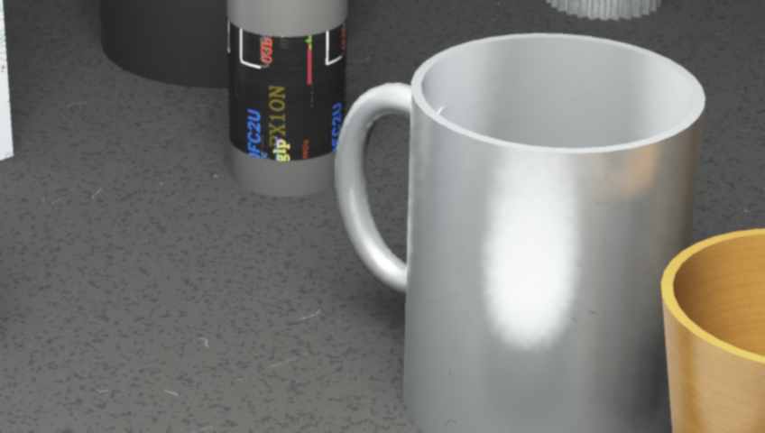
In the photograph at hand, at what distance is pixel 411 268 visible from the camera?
648 millimetres

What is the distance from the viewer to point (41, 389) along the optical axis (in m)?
0.68

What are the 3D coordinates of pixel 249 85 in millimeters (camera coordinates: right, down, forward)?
(-49, -48, 787)

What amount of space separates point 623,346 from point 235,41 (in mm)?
225

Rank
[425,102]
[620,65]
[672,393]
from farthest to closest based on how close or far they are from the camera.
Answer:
[620,65] > [425,102] > [672,393]

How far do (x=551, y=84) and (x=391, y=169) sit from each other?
0.16 metres

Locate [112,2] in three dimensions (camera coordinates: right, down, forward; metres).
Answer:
(-0.113, -0.090, 0.899)

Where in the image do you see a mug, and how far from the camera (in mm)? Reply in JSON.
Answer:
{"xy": [534, 230], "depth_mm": 606}

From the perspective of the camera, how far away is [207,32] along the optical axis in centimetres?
88.0

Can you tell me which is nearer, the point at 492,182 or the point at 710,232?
the point at 492,182

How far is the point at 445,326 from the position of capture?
0.64m

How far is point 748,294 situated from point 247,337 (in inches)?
7.12

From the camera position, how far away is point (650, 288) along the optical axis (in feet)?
2.05

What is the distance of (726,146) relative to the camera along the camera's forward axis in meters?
0.85

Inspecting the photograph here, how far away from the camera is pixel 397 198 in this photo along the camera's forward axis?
804mm

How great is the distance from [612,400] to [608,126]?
0.09 metres

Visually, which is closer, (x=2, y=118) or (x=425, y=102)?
(x=425, y=102)

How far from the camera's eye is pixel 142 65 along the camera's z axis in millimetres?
898
